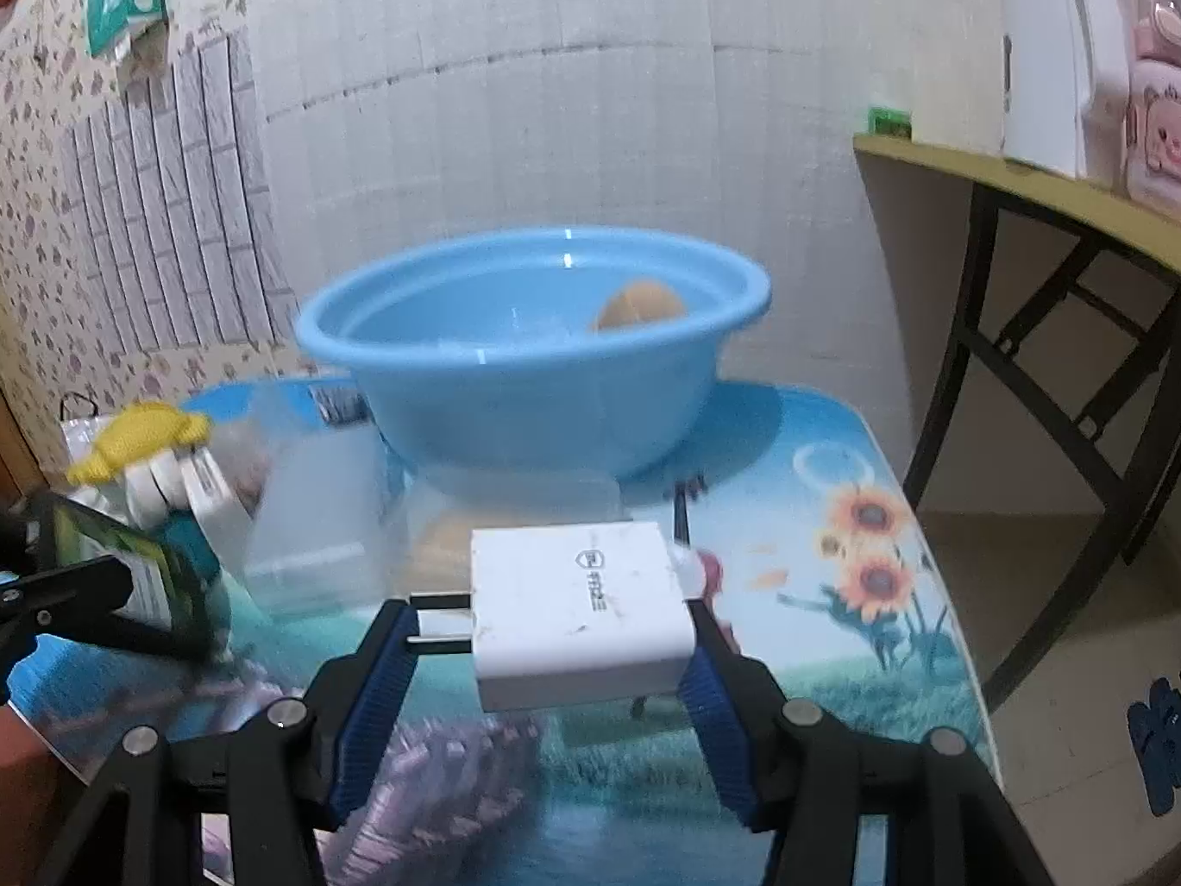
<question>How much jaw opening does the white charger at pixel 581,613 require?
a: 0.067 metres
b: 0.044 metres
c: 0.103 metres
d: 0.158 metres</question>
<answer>b</answer>
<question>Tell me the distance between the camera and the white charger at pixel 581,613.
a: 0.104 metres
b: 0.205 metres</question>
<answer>a</answer>
